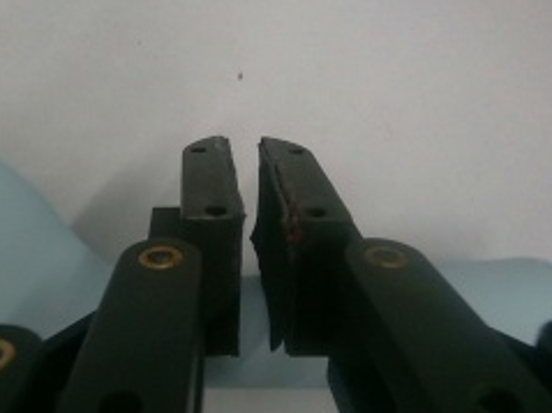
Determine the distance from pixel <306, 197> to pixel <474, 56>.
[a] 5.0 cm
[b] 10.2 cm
[b]
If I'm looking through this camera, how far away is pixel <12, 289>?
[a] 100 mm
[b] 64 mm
[a]
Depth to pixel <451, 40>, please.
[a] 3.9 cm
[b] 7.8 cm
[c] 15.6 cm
[c]
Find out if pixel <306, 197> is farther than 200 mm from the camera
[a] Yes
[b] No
[b]
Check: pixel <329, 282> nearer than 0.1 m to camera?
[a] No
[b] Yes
[b]
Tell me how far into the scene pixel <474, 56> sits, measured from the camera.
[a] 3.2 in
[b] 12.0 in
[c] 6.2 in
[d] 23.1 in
[c]
